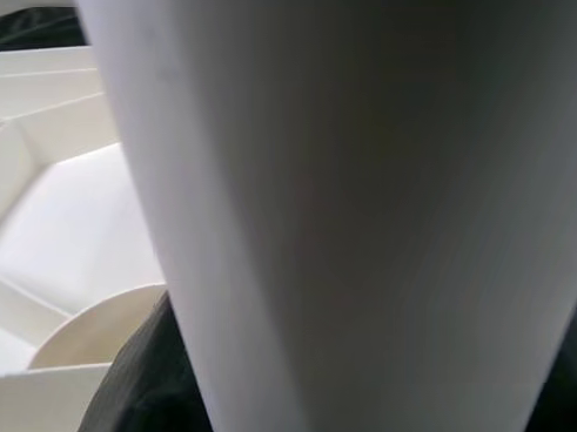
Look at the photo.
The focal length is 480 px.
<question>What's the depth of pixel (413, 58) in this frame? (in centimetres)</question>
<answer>4.2cm.</answer>
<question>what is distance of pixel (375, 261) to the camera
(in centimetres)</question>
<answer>5.0cm.</answer>
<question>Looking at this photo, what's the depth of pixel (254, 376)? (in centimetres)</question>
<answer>6.0cm.</answer>
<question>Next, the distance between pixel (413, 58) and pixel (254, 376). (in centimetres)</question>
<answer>4.2cm.</answer>
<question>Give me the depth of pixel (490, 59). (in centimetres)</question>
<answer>4.3cm.</answer>
